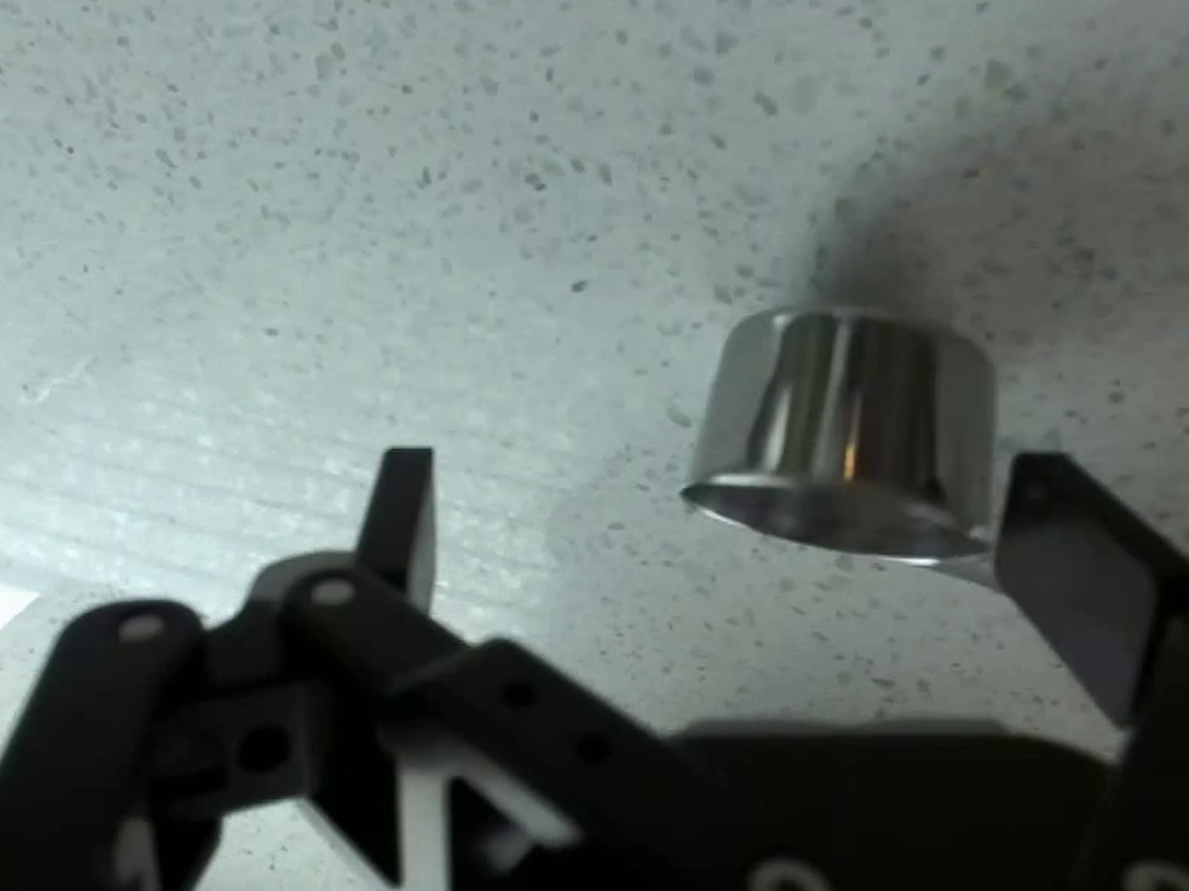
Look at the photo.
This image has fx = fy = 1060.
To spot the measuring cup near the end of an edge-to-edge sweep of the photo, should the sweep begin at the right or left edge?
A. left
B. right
A.
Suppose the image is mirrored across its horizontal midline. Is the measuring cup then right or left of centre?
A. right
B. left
A.
